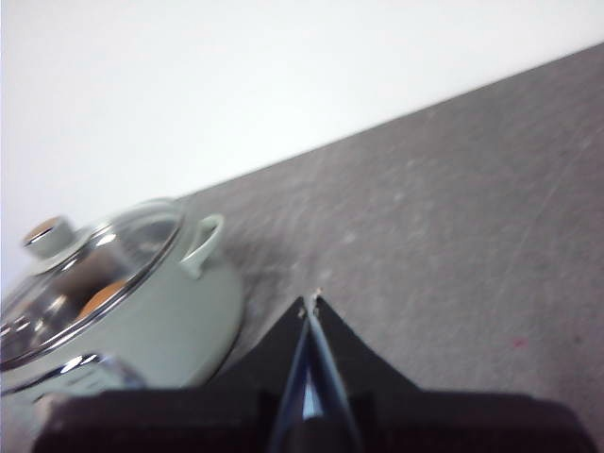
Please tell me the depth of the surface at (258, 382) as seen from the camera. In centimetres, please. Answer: Roughly 8 cm from the viewpoint.
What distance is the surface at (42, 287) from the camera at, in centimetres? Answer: About 49 cm.
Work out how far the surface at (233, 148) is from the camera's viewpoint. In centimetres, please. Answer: 85 cm.
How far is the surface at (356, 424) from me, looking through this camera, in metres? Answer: 0.07 m or so.
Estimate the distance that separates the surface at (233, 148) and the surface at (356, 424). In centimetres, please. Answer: Close to 82 cm.
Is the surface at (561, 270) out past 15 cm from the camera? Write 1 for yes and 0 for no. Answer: 1
